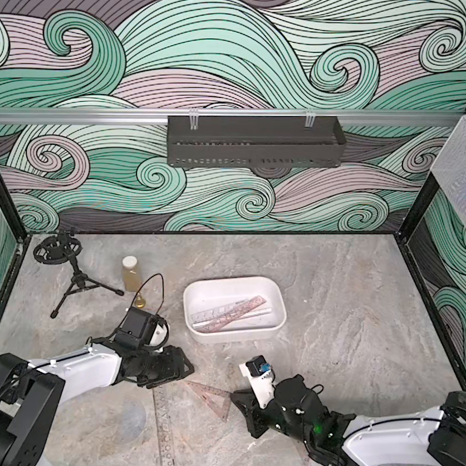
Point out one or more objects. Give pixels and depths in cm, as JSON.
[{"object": "white storage box", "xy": [216, 308], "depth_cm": 105.8}, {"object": "wide red ruler", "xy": [215, 324], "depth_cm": 101.7}, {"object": "short clear ruler", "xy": [209, 312], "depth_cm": 105.4}, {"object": "red set square", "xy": [219, 400], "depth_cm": 90.0}, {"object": "blue clear protractor", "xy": [133, 416], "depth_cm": 88.3}, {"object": "amber bottle white cap", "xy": [132, 273], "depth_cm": 104.3}]
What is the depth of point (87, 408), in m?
0.890
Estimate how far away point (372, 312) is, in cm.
105.4
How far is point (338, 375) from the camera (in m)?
0.945
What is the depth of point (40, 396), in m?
0.468
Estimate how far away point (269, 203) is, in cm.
121.0
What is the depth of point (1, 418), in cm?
48.1
